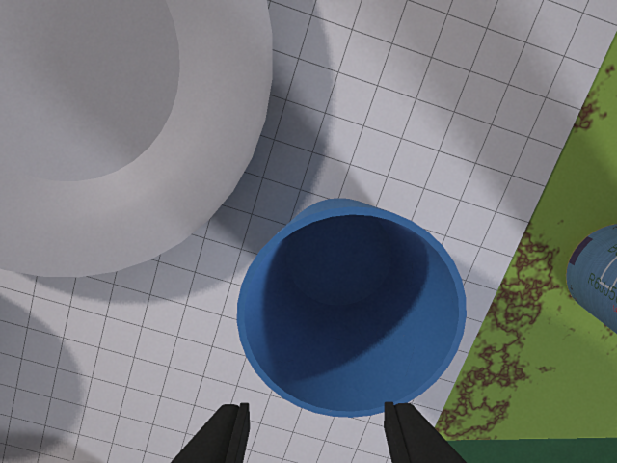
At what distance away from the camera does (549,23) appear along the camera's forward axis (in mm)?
240

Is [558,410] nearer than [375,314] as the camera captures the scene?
No

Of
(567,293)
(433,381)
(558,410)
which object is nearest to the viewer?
(433,381)

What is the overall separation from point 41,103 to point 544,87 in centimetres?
25.3

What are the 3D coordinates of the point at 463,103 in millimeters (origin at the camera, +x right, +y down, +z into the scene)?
(79, -65, 250)

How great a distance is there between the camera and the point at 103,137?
25.0 cm

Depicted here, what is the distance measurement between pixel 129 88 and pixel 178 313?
0.408 feet

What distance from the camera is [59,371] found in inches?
11.44

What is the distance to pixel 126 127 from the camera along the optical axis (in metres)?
0.248

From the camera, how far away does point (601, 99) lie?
9.86 inches

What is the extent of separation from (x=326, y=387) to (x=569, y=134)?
0.179m

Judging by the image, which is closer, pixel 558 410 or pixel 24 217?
pixel 24 217

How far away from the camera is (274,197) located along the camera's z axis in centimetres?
26.3

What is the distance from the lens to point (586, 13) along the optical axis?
238 mm

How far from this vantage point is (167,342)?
0.286 metres

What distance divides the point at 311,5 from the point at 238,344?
0.187 metres

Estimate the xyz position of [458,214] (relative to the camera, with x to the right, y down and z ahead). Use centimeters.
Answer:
(8.1, -0.9, 26.6)

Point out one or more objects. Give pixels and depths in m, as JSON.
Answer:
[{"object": "cup", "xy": [351, 310], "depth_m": 0.270}, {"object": "plate", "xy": [123, 125], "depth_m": 0.248}]
